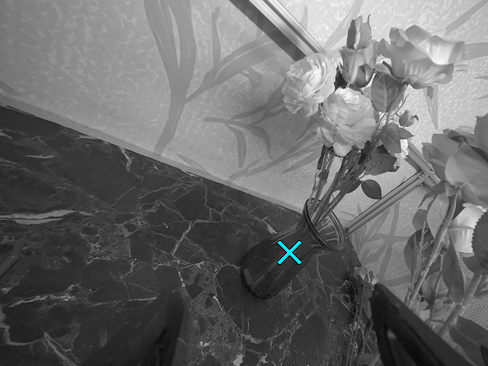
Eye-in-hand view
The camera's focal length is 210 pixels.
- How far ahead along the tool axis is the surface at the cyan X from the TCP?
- 9.2 in
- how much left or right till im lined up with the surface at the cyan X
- right 1.0 in
